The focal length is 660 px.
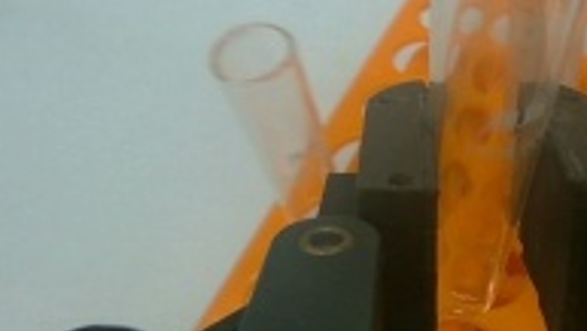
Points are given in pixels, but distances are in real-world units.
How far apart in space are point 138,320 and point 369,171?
6.49 inches

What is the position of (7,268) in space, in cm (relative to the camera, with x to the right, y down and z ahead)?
(-9.7, 3.6, 25.6)

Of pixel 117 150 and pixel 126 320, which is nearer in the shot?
pixel 126 320

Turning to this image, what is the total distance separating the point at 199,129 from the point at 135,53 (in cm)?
6.4

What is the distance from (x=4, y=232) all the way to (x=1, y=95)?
0.079 meters

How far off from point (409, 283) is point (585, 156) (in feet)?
0.088

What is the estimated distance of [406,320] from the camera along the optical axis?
8.1 centimetres

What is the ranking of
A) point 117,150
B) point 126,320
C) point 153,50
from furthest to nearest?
point 153,50 > point 117,150 > point 126,320

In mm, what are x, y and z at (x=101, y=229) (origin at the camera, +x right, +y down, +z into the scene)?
(-67, 23, 257)

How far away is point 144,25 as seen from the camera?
331 mm

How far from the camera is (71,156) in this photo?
0.285m

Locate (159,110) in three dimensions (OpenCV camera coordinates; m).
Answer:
(-0.054, -0.023, 0.290)

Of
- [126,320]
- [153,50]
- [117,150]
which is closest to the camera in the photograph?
[126,320]

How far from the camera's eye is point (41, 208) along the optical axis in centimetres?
27.0

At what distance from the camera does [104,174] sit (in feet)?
0.900

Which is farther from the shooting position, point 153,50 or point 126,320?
point 153,50

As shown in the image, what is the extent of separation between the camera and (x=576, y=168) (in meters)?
0.074

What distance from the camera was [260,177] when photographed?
253 mm

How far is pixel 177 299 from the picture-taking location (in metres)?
0.229

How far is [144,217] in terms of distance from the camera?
255mm

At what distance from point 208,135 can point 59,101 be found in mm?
75
